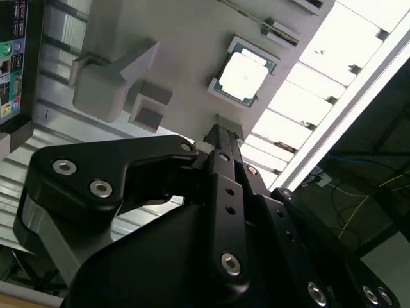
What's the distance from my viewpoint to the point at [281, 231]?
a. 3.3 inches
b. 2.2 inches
a

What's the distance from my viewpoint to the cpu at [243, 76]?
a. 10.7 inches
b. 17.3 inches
a

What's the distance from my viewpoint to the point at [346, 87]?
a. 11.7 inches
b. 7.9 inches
a

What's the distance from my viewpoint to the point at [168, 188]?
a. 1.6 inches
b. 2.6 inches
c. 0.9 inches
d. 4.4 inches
d

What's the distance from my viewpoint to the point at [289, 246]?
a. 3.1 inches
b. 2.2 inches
a

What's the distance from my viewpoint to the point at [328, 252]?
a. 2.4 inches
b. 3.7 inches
b

